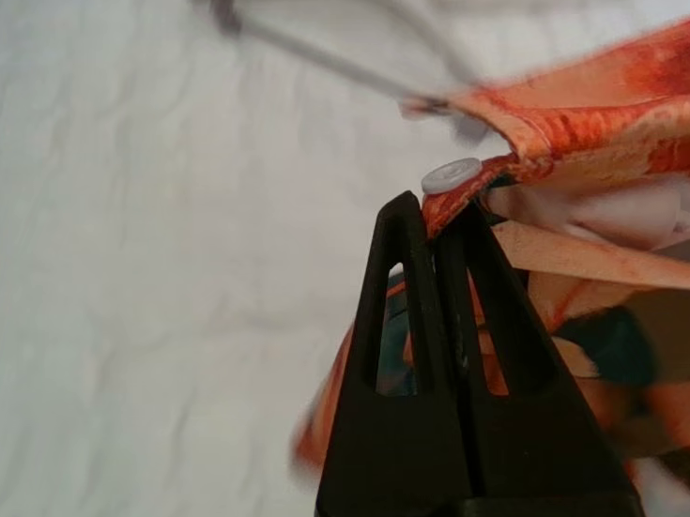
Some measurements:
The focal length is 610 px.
(1) I need the actual distance from pixel (667, 510) to pixel (207, 200), not the on-screen one. [cm]
Solution: 50.5 cm
(2) Determine whether pixel (203, 252) is located at a distance greater than 40 cm from the camera.
Solution: yep
(3) For this image, determine the depth of pixel (16, 399). [cm]
Solution: 52.3 cm
(4) From the viewpoint of this shot, is pixel (7, 177) under 32 cm away?
Solution: nope
(5) Estimate depth: pixel (667, 510). [cm]
Solution: 49.1 cm
